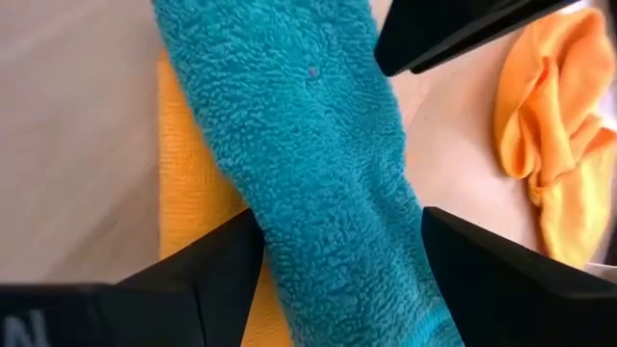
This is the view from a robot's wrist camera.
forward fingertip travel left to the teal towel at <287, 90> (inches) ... 0.4
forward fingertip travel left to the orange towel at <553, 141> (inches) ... 6.7
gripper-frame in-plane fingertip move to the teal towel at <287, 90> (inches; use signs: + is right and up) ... -0.6, +1.8
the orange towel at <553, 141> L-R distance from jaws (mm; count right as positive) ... +206
